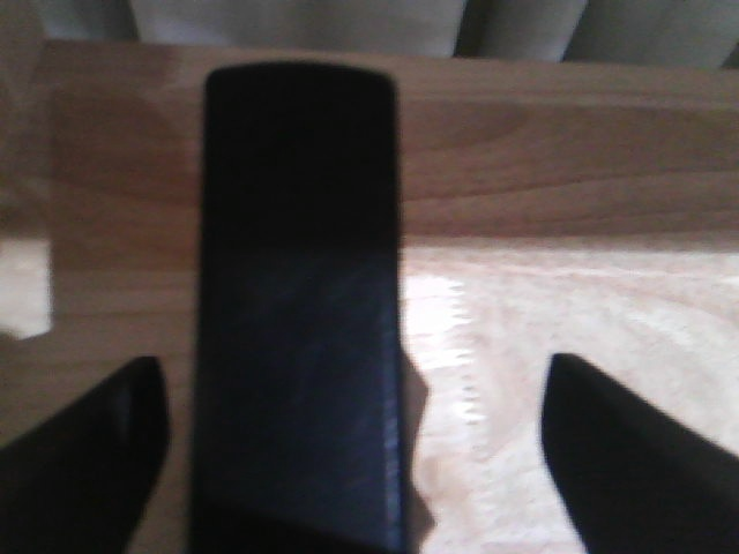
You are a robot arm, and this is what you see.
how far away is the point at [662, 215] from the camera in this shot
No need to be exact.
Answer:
22 centimetres from the camera.
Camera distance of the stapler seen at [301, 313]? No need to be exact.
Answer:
Close to 9 centimetres.
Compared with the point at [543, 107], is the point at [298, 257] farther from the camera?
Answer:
nope
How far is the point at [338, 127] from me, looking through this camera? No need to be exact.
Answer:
Maybe 10 centimetres.
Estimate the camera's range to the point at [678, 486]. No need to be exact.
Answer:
That's 7 centimetres.
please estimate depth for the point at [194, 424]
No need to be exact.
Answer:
About 9 centimetres.
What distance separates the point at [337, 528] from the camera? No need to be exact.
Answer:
It's 8 centimetres away.
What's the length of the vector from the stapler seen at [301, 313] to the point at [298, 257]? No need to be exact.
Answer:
Close to 1 centimetre.
